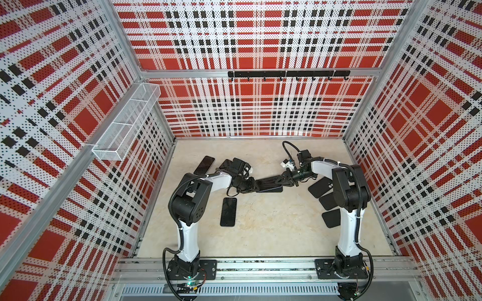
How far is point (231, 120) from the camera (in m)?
1.194
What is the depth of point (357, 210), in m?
0.585
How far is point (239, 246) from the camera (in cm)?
81.7
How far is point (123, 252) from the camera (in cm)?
80.3
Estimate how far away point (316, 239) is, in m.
0.834
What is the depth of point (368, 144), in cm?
104.4
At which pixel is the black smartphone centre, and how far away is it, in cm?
(228, 219), 88.3 cm
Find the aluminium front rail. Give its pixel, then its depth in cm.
(254, 277), 74.2 cm
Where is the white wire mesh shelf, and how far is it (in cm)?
(114, 144), 69.2 cm
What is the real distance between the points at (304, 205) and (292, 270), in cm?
30.0
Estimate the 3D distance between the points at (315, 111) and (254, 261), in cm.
88.7
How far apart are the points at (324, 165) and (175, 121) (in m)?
0.935
